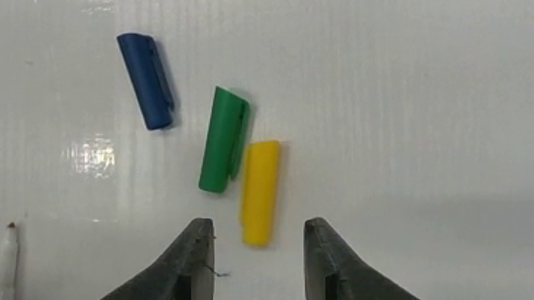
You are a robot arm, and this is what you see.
- Judging by the photo, are the gripper fingertips left of the blue cap seen at (140, 53) or right of it?
- Right.
- relative to the blue cap seen at (140, 53), is the yellow cap seen at (260, 175) left or right in the picture?
- Right.
- Quick one: in the image, is the blue cap seen at (140, 53) right of the green cap seen at (231, 109) or left of it?
- Left.
